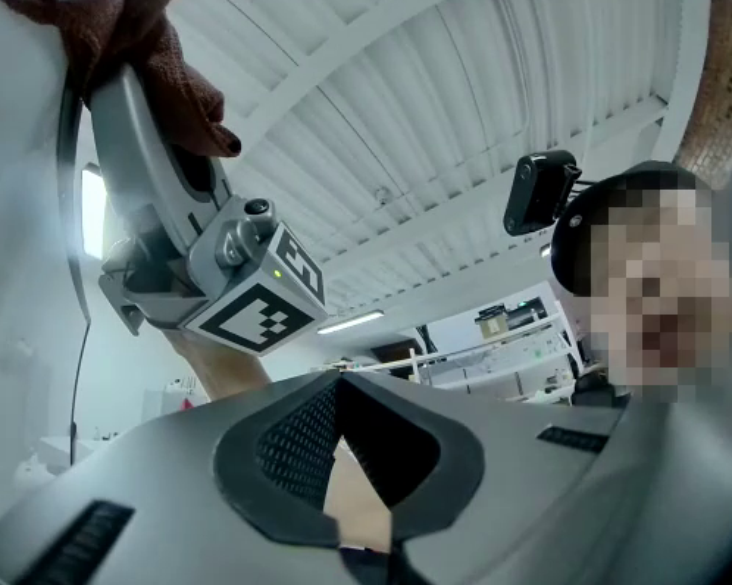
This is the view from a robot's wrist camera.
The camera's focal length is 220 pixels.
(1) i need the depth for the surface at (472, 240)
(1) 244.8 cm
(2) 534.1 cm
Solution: 1
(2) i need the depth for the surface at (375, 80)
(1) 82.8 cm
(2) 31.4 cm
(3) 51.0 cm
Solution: 1
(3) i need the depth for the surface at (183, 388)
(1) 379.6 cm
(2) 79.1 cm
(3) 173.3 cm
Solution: 3
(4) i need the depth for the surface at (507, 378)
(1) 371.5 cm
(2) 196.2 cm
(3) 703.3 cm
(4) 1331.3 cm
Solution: 1
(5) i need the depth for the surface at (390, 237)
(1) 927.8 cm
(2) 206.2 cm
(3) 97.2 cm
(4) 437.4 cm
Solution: 2
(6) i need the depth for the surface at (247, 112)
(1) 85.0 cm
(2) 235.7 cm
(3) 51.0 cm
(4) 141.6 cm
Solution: 1
